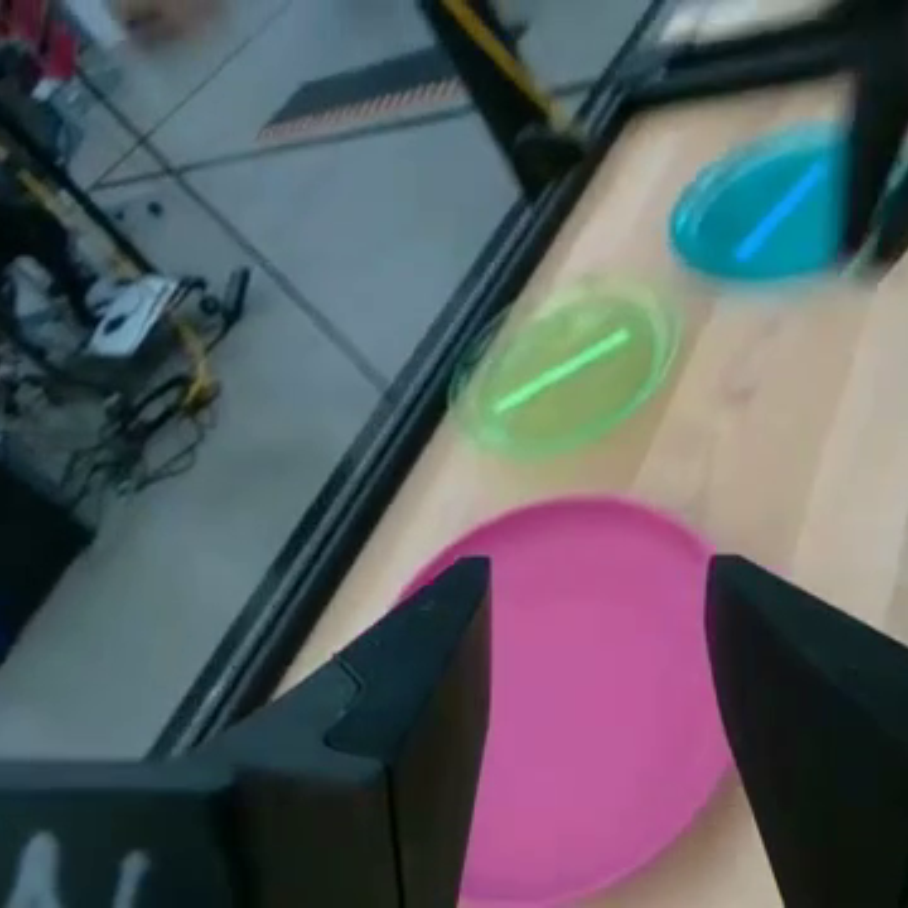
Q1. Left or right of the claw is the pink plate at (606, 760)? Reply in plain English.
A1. Relative to my fingers, the pink plate at (606, 760) is on my right.

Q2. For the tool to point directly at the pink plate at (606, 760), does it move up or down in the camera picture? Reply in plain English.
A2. Aiming the end effector at the pink plate at (606, 760) requires, in the camera image, a move down.

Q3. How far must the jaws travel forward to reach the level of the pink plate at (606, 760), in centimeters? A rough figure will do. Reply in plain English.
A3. Looking down the gripper's axis, the fingertips are behind the pink plate at (606, 760) by 19cm.

